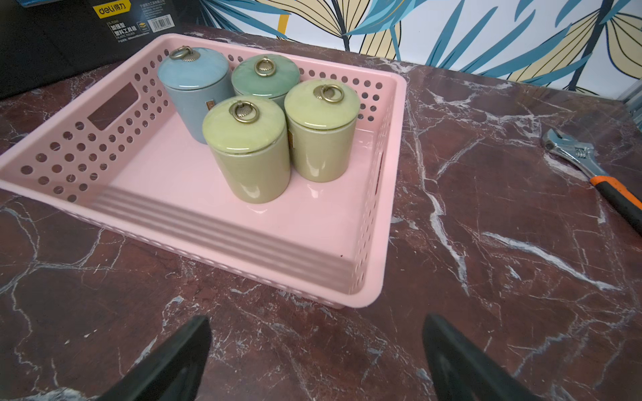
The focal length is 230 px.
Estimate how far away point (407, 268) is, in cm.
23.8
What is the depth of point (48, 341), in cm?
20.0
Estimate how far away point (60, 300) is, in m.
0.22
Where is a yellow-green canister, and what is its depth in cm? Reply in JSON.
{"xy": [244, 126], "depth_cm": 20.6}
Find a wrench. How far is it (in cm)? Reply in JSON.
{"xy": [560, 144], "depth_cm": 31.6}
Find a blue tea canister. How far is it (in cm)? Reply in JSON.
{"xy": [195, 74], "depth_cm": 25.5}
